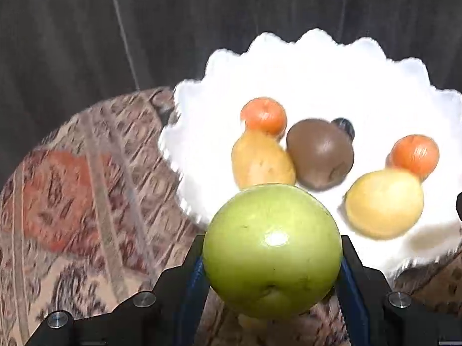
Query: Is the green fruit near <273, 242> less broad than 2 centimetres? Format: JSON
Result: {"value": false}
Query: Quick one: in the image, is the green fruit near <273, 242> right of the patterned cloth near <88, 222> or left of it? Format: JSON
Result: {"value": "right"}
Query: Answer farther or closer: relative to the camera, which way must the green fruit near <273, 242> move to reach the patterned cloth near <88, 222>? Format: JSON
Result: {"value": "farther"}
